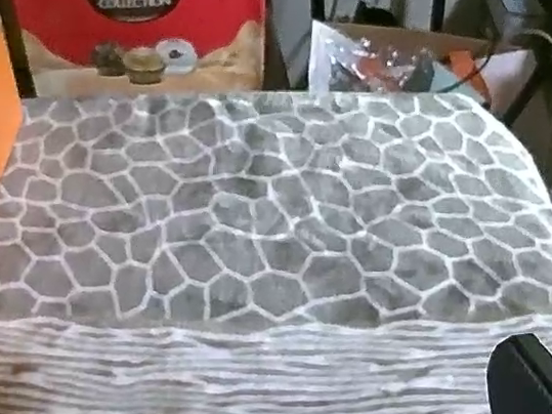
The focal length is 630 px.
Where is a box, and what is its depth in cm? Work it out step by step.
Location: (127, 2)
Opposite edges: (14, 8), (265, 1)
Size in the image = √((265 - 14)² + (8 - 1)²) = 251 px
Actual size ≈ 32.9 cm
Distance = focal length · actual size / size in the image = 630 · 32.9 / 251 = 82.6 cm
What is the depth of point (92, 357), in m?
0.31
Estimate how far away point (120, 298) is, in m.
0.35
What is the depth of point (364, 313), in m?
0.33
